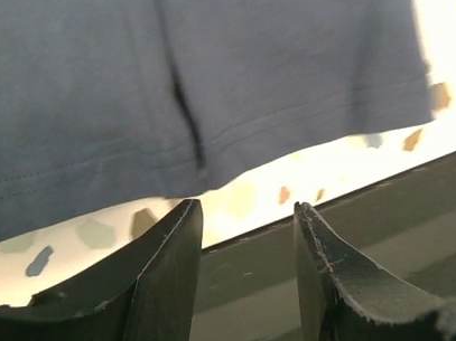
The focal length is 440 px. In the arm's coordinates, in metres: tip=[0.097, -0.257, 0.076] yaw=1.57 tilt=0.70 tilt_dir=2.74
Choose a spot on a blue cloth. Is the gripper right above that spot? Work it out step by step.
Blue cloth: at (129, 13)
Going straight down, the gripper lands at: (214, 172)
Offset right in the picture ≈ -0.032 m
Offset up in the picture ≈ 0.069 m
Picture right, in the arm's axes = (cos(yaw), sin(yaw)) = (cos(1.57), sin(1.57)) = (0.001, 1.000)
Picture up, in the arm's axes = (-sin(yaw), cos(yaw)) = (-1.000, 0.001)
Move = offset right × picture right + offset up × picture up = -0.032 × (0.001, 1.000) + 0.069 × (-1.000, 0.001) = (-0.069, -0.032) m
Goal = tip + move = (0.097, -0.257) + (-0.069, -0.032) = (0.028, -0.289) m
Length of the move = √((-0.069)² + (-0.032)²) = 0.076 m
Lined up (within 0.02 m)? 0.076 ≥ 0.02, so no
